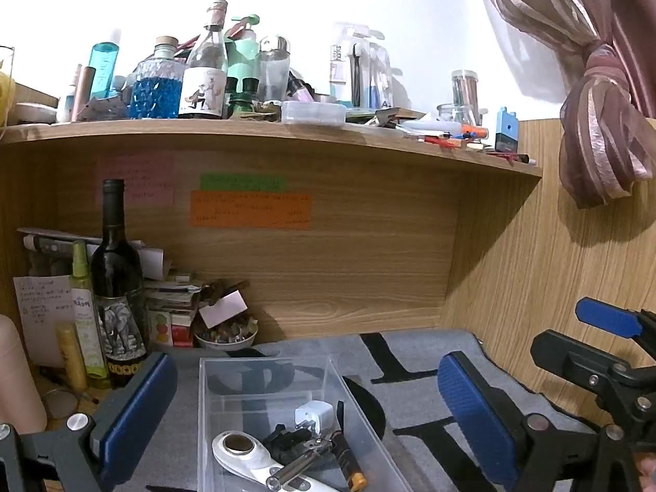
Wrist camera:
Placing a thin print of this photo face down on a lightbox and looking down through the paper, which side would the handwritten note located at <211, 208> appear on: left or right?
(1) right
(2) left
Answer: 1
When the handwritten note is dragged toward the photo's centre, which side of it trails, right or left?
(1) right
(2) left
Answer: 2
If the arm drove the camera straight at either of the handwritten note or the bottle located at <116, 267> at the same speed, which would leave more time to stop before impact?
(1) the handwritten note
(2) the bottle
Answer: 1
At a constant speed, which of the bottle located at <116, 267> or the handwritten note would the camera reach later if heading straight for it?
(1) the handwritten note
(2) the bottle
Answer: 1
